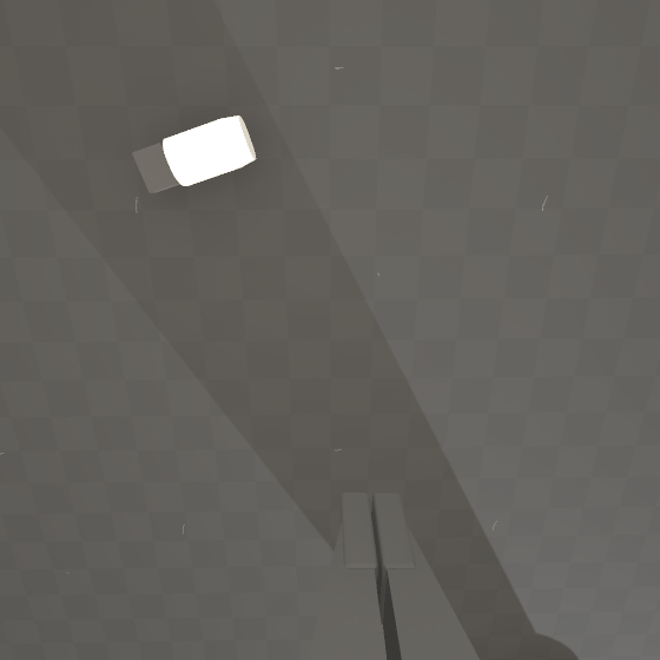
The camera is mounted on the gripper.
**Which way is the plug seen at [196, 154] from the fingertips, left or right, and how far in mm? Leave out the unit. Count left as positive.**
+53

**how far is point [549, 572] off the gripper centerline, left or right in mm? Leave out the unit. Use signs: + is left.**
-107

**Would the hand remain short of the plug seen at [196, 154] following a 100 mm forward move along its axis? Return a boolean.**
false

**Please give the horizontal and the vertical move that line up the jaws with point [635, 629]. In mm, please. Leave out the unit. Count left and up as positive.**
[-163, -166]

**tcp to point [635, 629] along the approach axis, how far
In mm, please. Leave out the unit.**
101

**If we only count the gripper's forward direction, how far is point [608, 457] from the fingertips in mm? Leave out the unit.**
98

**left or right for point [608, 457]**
right

